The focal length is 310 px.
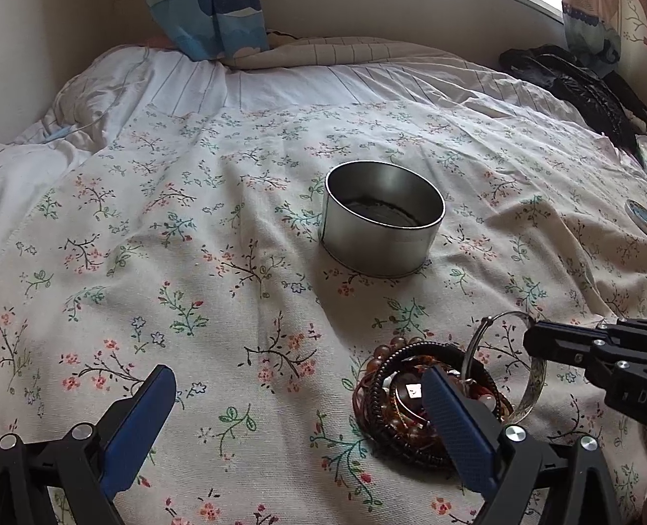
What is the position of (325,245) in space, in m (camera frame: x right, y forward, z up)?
(0.002, 0.251, 0.014)

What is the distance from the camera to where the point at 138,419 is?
7.2 cm

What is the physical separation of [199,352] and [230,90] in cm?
65.9

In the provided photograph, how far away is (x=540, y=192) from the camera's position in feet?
0.90

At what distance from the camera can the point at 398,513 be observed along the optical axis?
0.322 ft

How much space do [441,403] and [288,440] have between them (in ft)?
0.30

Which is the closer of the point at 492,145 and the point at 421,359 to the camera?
the point at 421,359

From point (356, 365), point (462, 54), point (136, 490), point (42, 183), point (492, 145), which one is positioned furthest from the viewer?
point (462, 54)

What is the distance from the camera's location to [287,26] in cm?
81.7

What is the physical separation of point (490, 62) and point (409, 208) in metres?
1.17

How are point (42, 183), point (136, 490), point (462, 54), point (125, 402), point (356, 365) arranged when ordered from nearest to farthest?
point (125, 402) < point (136, 490) < point (356, 365) < point (42, 183) < point (462, 54)

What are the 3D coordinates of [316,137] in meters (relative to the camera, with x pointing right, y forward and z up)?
(-0.007, 0.403, 0.175)

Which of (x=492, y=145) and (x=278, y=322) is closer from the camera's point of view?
(x=278, y=322)

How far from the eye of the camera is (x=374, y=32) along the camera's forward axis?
2.786ft

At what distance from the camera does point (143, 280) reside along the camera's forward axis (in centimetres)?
20.6

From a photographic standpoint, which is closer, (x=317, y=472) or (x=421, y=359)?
(x=317, y=472)

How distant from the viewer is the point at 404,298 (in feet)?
0.73

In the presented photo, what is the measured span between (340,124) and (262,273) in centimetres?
33.7

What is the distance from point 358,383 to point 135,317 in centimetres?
15.7

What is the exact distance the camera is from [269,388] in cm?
17.0

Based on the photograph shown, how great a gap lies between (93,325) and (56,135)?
0.53m

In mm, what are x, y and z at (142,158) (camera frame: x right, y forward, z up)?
(-270, 387, 165)

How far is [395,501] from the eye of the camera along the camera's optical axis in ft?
0.34
